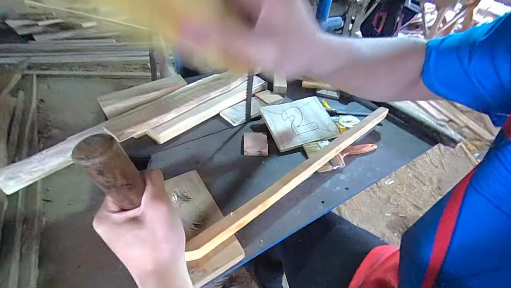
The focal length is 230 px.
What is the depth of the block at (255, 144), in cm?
58.3
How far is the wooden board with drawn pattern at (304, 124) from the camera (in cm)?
61.8
